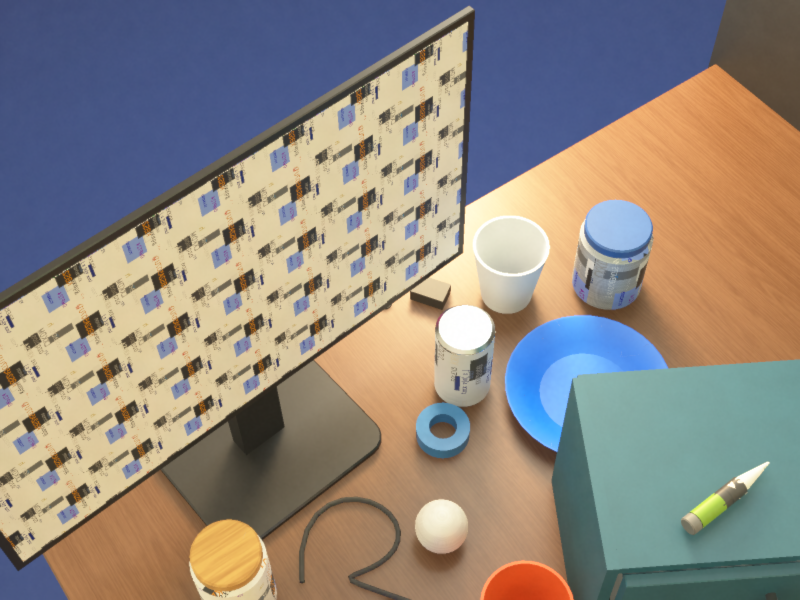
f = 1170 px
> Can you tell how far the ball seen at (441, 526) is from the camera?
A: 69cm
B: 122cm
B
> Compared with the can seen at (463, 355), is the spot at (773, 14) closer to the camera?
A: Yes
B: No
B
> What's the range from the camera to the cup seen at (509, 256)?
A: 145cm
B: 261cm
A
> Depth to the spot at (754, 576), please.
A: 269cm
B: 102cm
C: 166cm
B
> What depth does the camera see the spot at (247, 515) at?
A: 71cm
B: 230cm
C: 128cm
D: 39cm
C
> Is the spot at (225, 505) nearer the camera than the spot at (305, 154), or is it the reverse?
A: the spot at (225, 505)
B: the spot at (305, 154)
B
